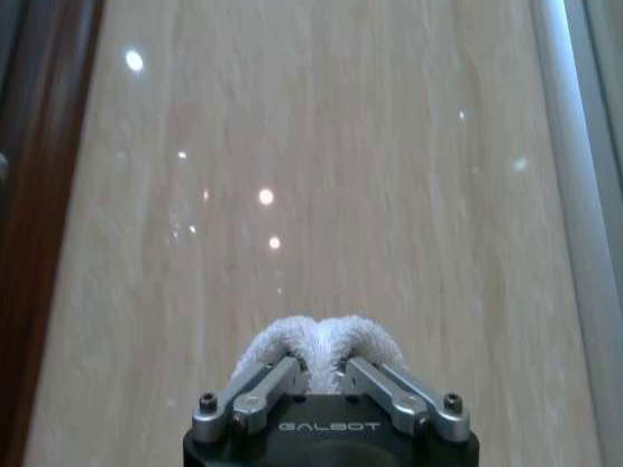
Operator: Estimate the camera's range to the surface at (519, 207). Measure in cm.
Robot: 37.2 centimeters
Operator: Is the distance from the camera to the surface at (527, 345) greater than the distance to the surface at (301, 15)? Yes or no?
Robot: No
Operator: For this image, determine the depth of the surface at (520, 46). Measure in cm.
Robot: 42.2 centimeters
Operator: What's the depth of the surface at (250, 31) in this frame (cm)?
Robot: 41.4 centimeters
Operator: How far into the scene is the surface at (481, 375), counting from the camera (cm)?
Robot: 33.0 centimeters
